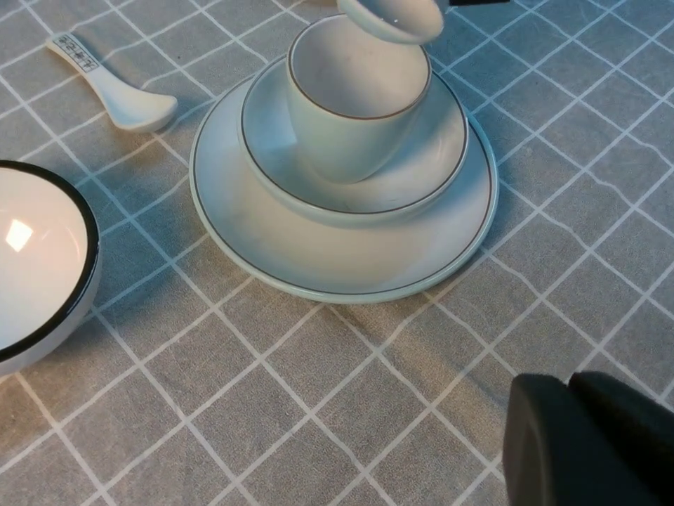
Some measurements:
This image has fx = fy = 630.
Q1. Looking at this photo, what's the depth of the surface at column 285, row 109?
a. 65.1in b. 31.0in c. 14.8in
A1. c

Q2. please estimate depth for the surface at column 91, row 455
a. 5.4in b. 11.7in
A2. b

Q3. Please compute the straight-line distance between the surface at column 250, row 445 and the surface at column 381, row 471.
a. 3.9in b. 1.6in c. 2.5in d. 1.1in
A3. c

